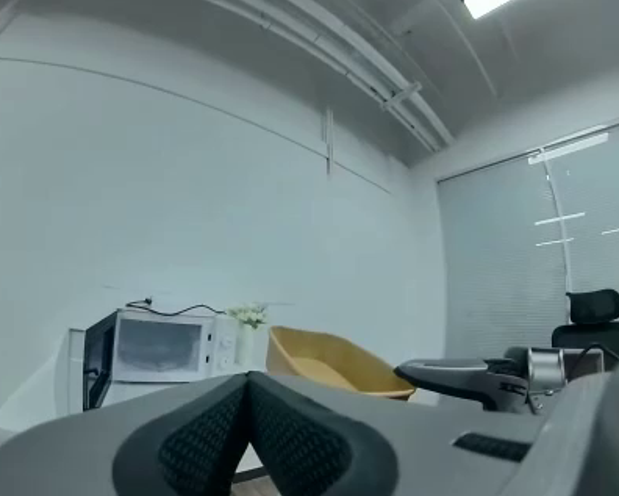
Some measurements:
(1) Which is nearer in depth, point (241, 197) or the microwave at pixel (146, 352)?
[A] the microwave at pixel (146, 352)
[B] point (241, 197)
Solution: A
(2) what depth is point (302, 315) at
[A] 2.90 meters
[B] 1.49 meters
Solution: B
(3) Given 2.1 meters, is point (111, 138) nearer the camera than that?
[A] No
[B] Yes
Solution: B
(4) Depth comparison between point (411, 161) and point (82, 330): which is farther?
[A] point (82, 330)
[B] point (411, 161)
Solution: B
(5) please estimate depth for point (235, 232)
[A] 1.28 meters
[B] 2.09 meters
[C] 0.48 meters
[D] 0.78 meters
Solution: A
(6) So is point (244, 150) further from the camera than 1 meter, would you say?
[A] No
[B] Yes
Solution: B
